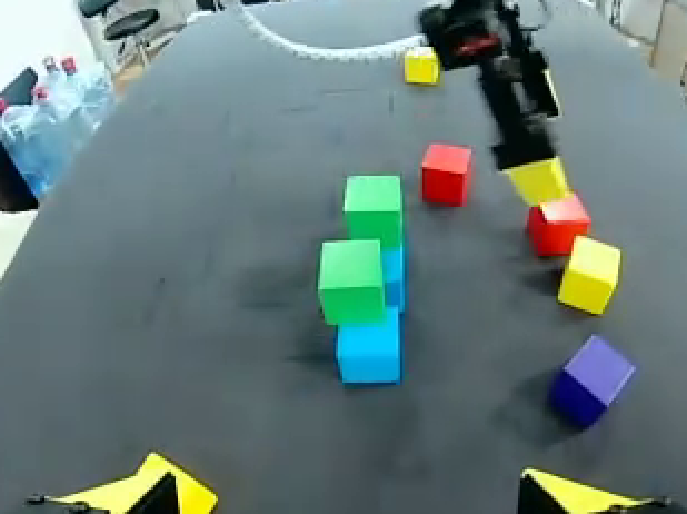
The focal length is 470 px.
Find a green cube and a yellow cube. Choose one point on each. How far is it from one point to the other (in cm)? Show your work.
Green cube: at (352, 263), depth ≈ 22.4 cm
Yellow cube: at (594, 268), depth ≈ 24.1 cm
Offset in the image plane ≈ 13.9 cm
Depth offset = 24.1 - 22.4 = 1.7 cm
Total distance = sqrt(offset in the image plane^2 + depth offset^2) = sqrt(13.9^2 + 1.7^2) = 14.0 cm
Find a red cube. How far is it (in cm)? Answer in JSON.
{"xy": [445, 163], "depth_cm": 30.7}
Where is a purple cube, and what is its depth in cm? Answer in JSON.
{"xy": [599, 372], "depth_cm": 20.4}
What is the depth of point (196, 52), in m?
0.576
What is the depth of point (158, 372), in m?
0.268
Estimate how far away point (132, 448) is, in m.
0.239
